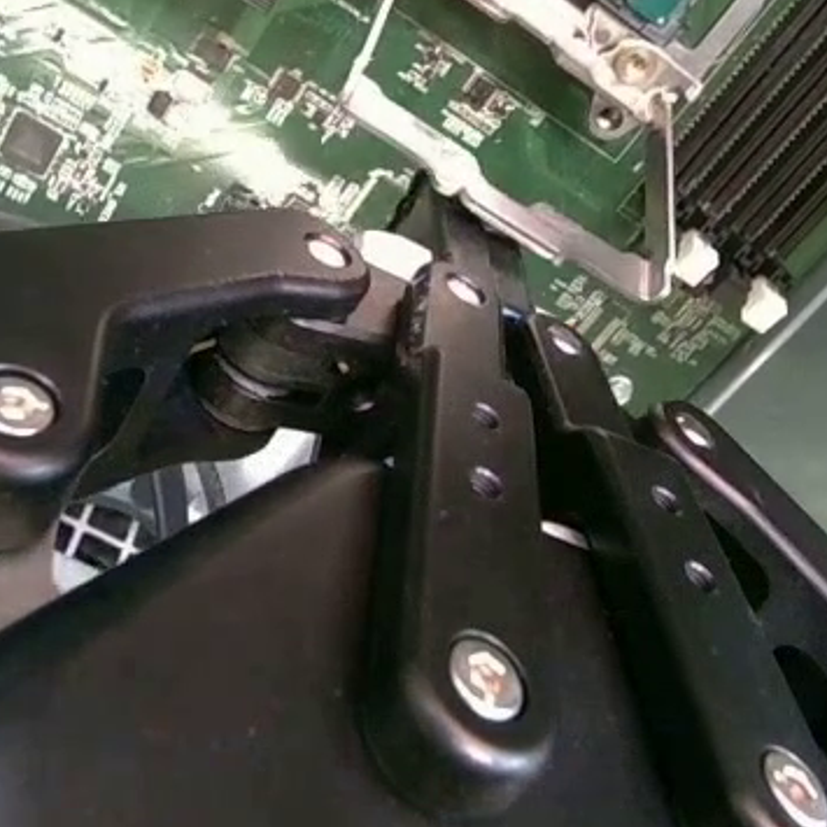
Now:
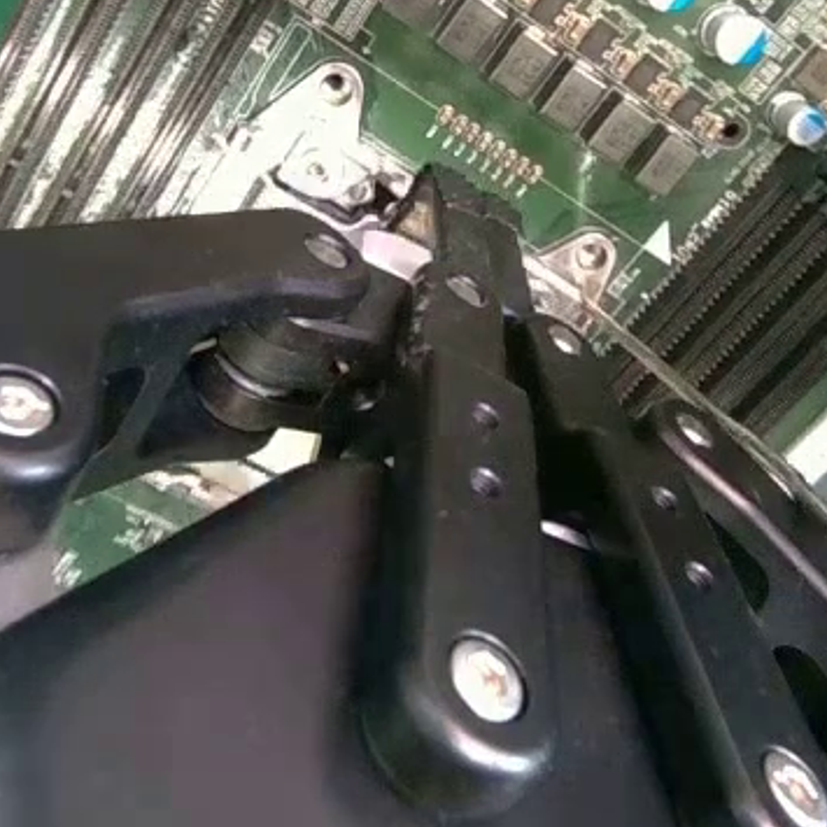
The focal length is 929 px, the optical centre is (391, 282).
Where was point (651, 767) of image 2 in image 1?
on the gripper
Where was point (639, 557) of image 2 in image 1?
on the gripper
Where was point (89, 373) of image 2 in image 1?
on the gripper
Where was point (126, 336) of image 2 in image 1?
on the gripper
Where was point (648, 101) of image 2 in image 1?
out of view
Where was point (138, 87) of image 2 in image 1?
out of view
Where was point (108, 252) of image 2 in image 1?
on the gripper
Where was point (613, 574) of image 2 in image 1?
on the gripper
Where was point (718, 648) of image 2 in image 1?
on the gripper
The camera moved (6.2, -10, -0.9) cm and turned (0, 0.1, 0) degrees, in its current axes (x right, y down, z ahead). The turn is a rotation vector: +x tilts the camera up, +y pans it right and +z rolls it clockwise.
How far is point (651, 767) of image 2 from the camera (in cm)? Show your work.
In image 1: it moves with the camera, so can't triangulate
Depth by eye ≈ 6.9 cm
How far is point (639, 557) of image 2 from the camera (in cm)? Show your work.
In image 1: it moves with the camera, so can't triangulate
Depth by eye ≈ 8.3 cm
